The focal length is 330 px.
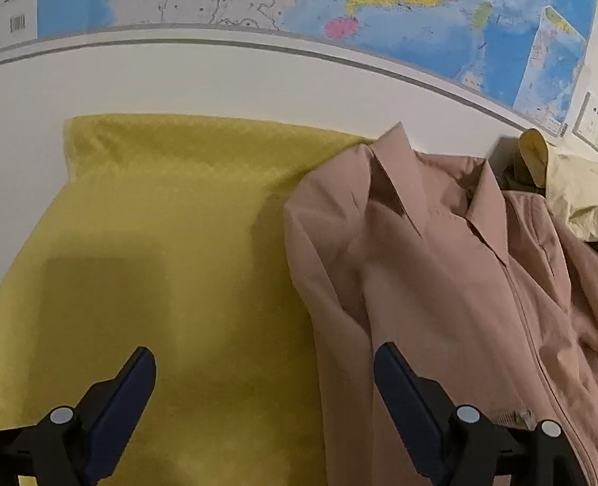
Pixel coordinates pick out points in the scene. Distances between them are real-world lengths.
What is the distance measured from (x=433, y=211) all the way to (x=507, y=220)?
10.9 cm

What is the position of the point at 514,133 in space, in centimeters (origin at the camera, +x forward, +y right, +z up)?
(41.3, 34.7, 17.4)

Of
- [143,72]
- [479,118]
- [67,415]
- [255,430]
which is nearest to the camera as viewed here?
[67,415]

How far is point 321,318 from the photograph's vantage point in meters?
0.194

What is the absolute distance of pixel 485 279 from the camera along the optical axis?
28.6 centimetres

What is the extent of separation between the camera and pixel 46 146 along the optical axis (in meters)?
0.328

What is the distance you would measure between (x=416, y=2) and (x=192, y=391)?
0.429m

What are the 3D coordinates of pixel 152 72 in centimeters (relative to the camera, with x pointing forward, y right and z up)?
(30.4, -15.9, 19.6)

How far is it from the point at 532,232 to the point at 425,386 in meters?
0.370

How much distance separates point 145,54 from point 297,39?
16.9cm

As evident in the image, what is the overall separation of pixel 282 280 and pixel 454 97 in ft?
1.107

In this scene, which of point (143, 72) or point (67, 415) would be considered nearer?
point (67, 415)

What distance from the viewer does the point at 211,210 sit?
303 millimetres

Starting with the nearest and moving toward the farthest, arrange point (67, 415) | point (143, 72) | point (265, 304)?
1. point (67, 415)
2. point (265, 304)
3. point (143, 72)

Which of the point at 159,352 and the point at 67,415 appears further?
the point at 159,352

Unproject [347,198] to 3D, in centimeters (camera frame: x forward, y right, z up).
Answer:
(29.2, 4.5, 4.0)

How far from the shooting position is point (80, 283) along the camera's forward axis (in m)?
0.206

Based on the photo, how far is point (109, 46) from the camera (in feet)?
0.880

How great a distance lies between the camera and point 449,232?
33.7 centimetres

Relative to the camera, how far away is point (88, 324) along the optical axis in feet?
0.604

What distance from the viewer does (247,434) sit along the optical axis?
0.164 m

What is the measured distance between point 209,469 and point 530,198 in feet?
1.469

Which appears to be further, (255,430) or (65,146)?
(65,146)
